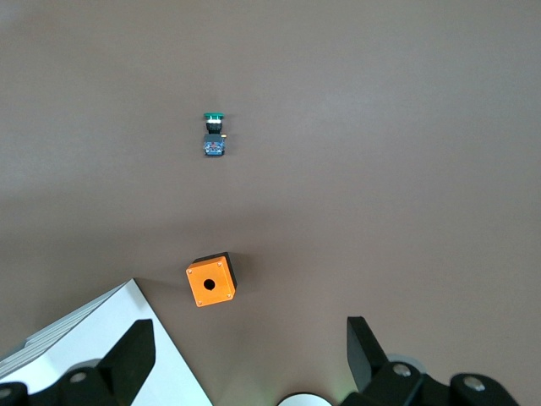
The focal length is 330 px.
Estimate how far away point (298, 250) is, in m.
0.66
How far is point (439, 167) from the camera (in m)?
0.62
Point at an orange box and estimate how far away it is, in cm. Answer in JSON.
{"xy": [211, 277], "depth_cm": 61.2}
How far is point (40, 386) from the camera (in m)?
0.40
